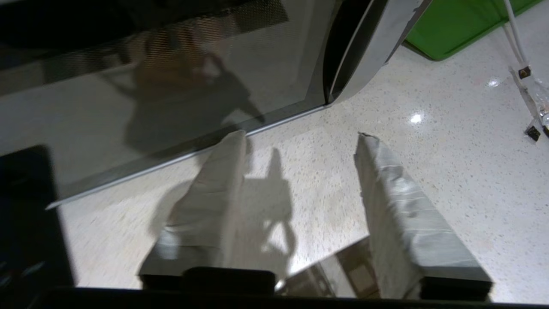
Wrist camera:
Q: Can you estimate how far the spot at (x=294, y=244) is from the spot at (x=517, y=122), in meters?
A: About 0.375 meters.
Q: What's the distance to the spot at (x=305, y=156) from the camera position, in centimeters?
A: About 38.4 centimeters.
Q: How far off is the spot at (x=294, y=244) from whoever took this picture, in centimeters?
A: It's roughly 35.3 centimeters from the lens.
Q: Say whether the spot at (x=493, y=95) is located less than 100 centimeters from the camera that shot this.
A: yes
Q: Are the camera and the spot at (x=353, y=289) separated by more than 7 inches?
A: yes
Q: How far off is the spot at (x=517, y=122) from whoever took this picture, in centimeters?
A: Somewhere near 40.2 centimeters.
